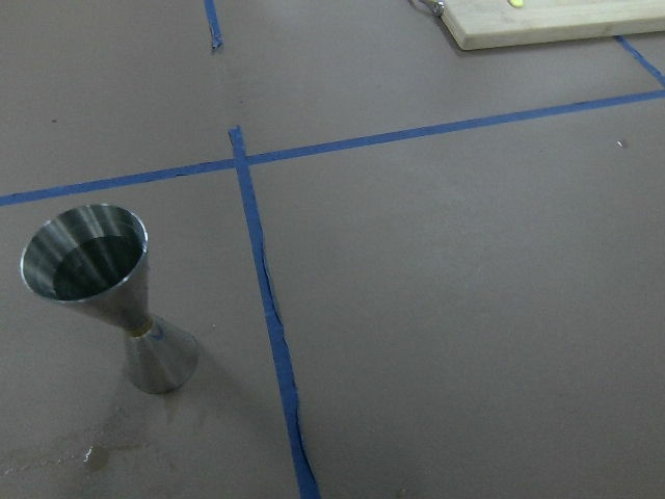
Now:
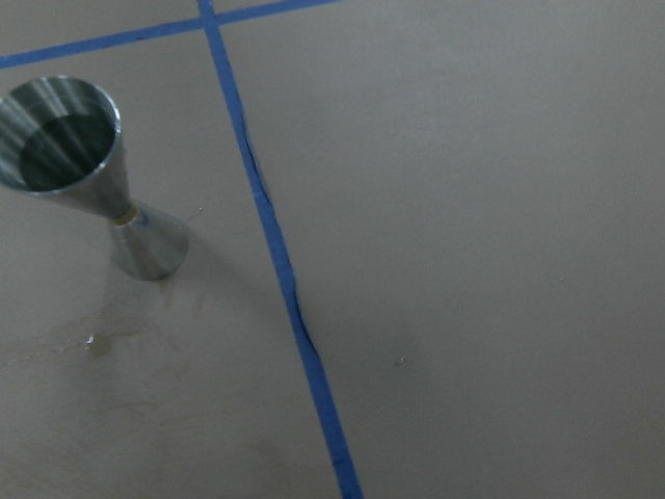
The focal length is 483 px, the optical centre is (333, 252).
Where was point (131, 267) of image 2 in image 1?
[140, 379]
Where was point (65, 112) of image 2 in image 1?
[102, 234]
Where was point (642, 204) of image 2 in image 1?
[653, 337]
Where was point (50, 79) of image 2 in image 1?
[93, 206]
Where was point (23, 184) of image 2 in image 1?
[54, 294]
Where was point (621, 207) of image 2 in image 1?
[631, 339]
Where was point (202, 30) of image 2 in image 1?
[234, 169]
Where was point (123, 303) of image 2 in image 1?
[127, 415]
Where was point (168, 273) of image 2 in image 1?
[175, 388]
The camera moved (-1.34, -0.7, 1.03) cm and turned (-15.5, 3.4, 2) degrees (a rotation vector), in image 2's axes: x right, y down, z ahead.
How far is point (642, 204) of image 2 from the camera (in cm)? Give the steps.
Same point in image 1: (653, 337)
Lens distortion: small
With the camera's turn undone = (653, 337) rotated by (15.5, -3.4, -2) degrees = (611, 194)
Parallax in x = 611 − 642 = -31 px
Pixels from centre = 611 − 333 = 278 px
Depth = (focal length × move right − pixels from centre × move ahead) / parallax = (483 × (-1.34) − 278 × 1.03) / (-31) = (-647.22 − 286.34) / (-31) = -933.56 / (-31) = 30.1 cm
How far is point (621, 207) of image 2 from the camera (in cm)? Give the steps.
Same point in image 1: (631, 339)
Lens distortion: small
With the camera's turn undone = (631, 339) rotated by (15.5, -3.4, -2) degrees = (591, 197)
Parallax in x = 591 − 621 = -30 px
Pixels from centre = 591 − 333 = 258 px
Depth = (focal length × move right − pixels from centre × move ahead) / parallax = (483 × (-1.34) − 258 × 1.03) / (-30) = (-647.22 − 265.74) / (-30) = -912.96 / (-30) = 30.4 cm
